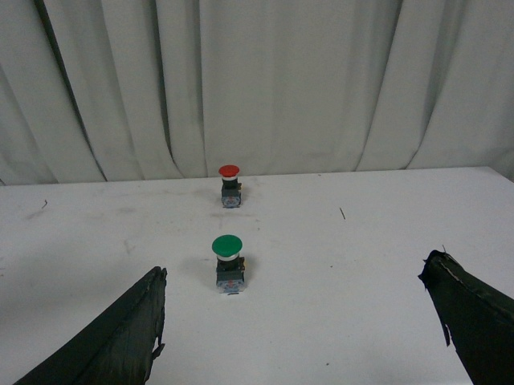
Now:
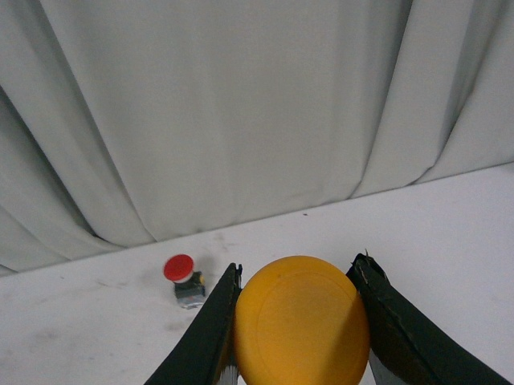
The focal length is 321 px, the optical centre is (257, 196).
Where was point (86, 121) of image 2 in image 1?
[197, 66]
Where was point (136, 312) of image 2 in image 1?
[190, 206]
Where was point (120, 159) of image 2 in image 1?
[208, 96]
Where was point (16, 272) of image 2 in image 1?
[107, 180]
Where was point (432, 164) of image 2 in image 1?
[416, 149]
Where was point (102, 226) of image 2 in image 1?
[179, 149]
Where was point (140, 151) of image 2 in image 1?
[221, 93]
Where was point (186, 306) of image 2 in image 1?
[226, 206]
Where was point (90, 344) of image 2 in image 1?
[157, 217]
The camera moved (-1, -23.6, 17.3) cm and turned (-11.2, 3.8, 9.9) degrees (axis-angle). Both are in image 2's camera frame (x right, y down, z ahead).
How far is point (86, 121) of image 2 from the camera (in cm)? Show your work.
In image 1: (197, 66)
Lens distortion: small
Corrected for the turn = (197, 66) rotated by (11.2, -3.8, -9.9) degrees = (137, -1)
Disparity in y = -1 - 121 = -122 px
Pixels from centre = -1 - 196 = -197 px
Depth = (focal length * move down - pixels from centre * move ahead) / disparity = (321 * (-23.6) - (-197) * 17.3) / (-122) = (-7575.6 - (-3408.1)) / (-122) = -4167.5 / (-122) = 34.2 cm
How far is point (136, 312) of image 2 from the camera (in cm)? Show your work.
In image 1: (190, 206)
Lens distortion: small
Corrected for the turn = (190, 206) rotated by (11.2, -3.8, -9.9) degrees = (164, 156)
Disparity in y = 156 - 312 = -156 px
Pixels from centre = 156 - 196 = -40 px
Depth = (focal length * move down - pixels from centre * move ahead) / disparity = (321 * (-23.6) - (-40) * 17.3) / (-156) = (-7575.6 - (-692)) / (-156) = -6883.6 / (-156) = 44.1 cm
